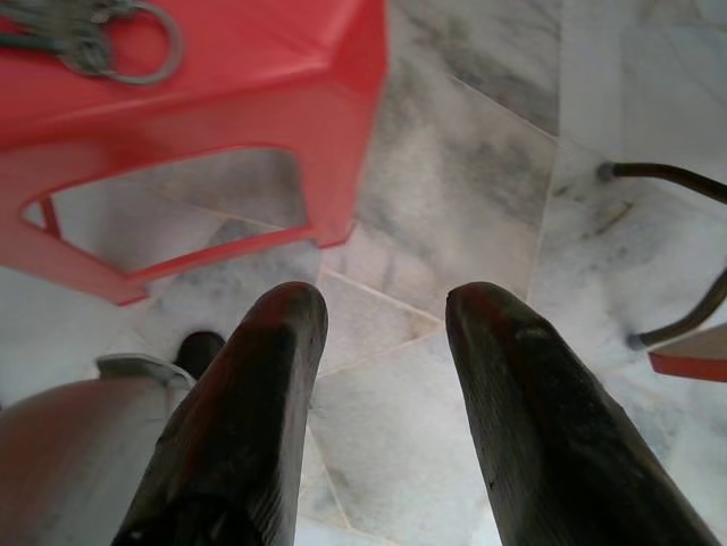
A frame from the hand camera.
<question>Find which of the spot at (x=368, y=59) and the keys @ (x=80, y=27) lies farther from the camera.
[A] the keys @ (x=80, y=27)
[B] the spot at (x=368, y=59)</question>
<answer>B</answer>
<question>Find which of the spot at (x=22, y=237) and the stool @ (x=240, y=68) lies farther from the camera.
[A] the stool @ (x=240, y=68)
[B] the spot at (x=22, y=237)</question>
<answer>B</answer>
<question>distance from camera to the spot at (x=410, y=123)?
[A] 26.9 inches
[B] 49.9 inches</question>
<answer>A</answer>
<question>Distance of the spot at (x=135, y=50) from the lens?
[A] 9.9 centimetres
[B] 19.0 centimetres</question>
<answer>B</answer>
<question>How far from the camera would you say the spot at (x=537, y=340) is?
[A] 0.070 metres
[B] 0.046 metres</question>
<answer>A</answer>
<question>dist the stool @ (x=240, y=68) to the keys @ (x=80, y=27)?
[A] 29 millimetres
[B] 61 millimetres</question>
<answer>B</answer>
